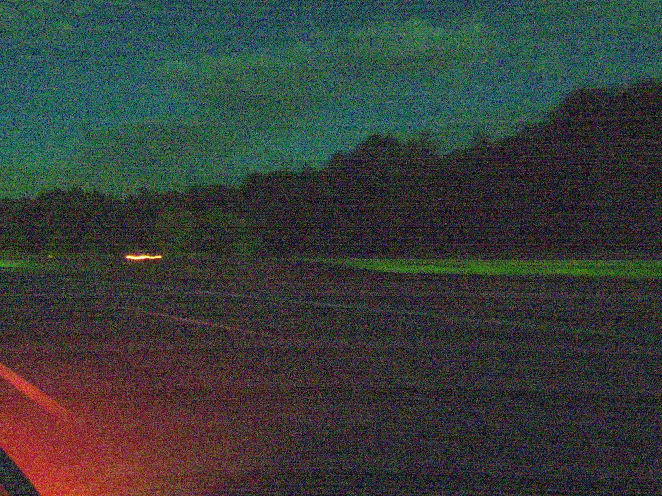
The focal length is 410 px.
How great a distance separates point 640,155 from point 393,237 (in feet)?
101

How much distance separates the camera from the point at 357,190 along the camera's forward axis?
69.3 metres

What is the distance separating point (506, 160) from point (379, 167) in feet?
63.1

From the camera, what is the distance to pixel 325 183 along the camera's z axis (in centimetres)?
7322

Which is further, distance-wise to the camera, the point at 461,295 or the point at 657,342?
the point at 461,295

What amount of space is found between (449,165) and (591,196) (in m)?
19.1

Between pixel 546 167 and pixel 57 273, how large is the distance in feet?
177

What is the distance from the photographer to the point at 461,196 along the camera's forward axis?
5747cm

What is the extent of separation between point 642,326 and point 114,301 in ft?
43.5

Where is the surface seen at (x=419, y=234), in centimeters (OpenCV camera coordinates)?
(1291, -200, 6103)

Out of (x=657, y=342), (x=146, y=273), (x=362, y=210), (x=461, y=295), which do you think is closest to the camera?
(x=657, y=342)

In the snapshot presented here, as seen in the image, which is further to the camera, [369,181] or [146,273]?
[369,181]

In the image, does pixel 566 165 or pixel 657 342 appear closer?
pixel 657 342

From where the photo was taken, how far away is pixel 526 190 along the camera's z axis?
174 ft

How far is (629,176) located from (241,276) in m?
40.8

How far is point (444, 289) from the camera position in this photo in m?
10.4

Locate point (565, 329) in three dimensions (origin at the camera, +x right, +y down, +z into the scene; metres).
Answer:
(4.10, 1.39, 7.35)

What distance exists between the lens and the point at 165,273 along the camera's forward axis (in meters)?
19.1

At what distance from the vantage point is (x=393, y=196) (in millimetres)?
57855

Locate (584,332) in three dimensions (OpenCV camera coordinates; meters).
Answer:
(4.24, 1.37, 7.03)

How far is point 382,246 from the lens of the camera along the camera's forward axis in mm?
63433

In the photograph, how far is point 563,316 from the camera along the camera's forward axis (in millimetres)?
8532

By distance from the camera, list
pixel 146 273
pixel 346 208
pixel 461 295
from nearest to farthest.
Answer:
pixel 461 295 → pixel 146 273 → pixel 346 208
